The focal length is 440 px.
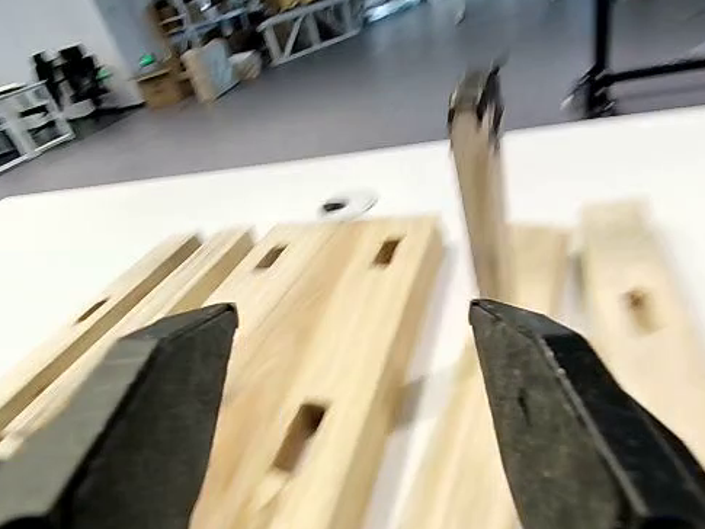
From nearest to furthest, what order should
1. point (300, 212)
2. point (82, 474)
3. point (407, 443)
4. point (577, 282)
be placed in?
point (82, 474) < point (407, 443) < point (577, 282) < point (300, 212)

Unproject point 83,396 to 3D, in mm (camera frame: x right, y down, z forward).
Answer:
(-38, 19, 61)

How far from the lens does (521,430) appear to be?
2.95 inches

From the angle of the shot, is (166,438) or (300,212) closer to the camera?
(166,438)

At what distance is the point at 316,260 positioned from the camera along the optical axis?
0.279m

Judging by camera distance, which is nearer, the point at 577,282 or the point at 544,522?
the point at 544,522

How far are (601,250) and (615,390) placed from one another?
0.199 metres

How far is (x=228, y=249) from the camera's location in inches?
13.53

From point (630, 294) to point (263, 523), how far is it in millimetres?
182

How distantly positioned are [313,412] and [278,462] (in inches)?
1.02

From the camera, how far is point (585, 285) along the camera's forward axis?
230mm

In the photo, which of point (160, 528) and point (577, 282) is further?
point (577, 282)

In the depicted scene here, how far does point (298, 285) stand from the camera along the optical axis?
0.261 metres

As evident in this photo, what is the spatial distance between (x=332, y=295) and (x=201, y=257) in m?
0.145

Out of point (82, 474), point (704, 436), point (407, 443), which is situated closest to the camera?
point (82, 474)

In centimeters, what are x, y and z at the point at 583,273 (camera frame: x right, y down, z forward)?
(12.2, 0.5, 23.8)

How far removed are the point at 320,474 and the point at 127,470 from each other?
0.108 meters

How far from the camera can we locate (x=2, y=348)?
34.9 cm

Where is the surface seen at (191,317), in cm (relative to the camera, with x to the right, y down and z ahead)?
(-3.2, 1.1, 8.7)

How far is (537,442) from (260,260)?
253mm

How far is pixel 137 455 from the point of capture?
6.1cm

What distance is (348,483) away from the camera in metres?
0.152

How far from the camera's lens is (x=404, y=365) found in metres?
0.215
